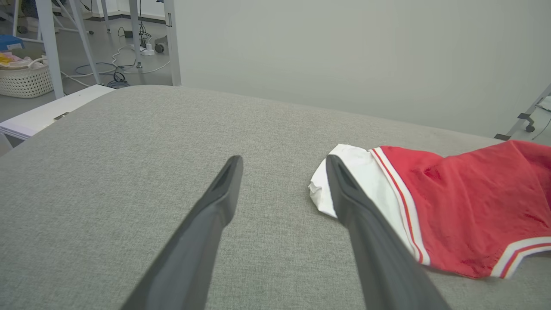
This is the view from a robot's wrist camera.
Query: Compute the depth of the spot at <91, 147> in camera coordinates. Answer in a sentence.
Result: In this image, the depth of the spot at <91, 147> is roughly 10 in.
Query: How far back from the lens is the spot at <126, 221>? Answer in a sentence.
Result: The range from the camera to the spot at <126, 221> is 7 in.
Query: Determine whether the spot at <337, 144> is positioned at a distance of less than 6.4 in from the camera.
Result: nope
